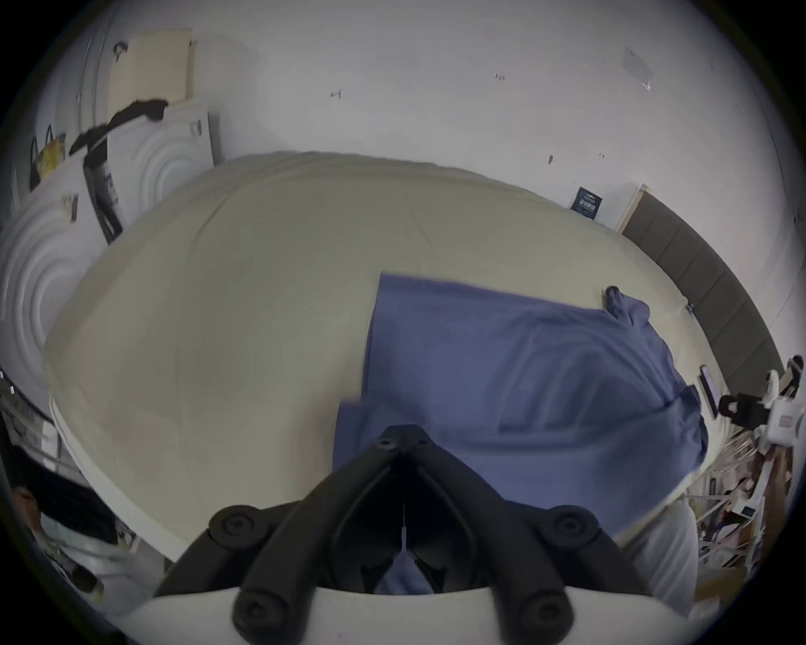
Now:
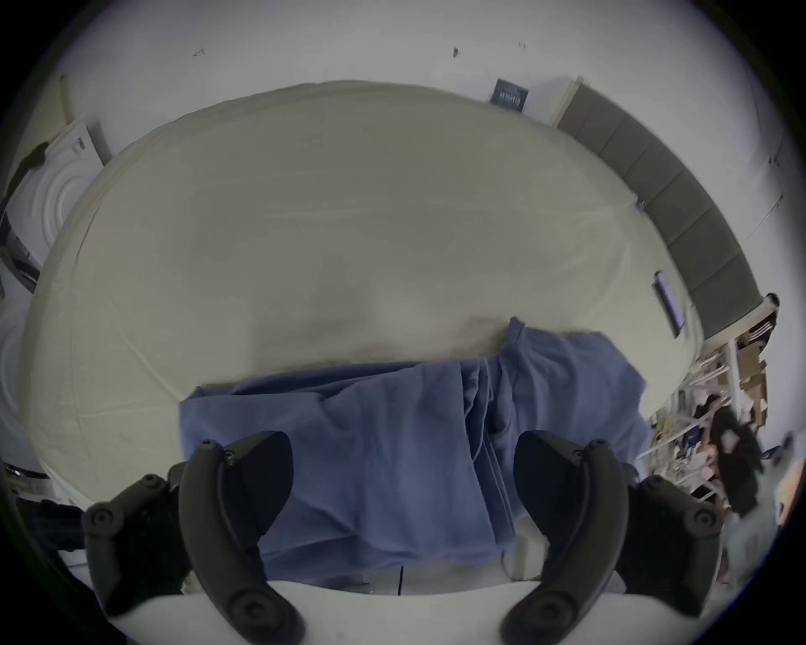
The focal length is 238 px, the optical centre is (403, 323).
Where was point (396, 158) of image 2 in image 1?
[534, 264]
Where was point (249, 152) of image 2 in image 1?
[396, 226]
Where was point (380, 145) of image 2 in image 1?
[517, 247]
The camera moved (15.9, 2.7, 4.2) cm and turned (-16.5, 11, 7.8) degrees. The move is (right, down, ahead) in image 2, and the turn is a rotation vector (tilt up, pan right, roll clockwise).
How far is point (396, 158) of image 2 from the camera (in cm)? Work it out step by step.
In image 1: (534, 264)
Lens distortion: too large to triangulate
Depth ≈ 34.4 cm
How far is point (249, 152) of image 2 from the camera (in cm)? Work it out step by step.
In image 1: (396, 226)
Lens distortion: too large to triangulate
Depth ≈ 29.6 cm
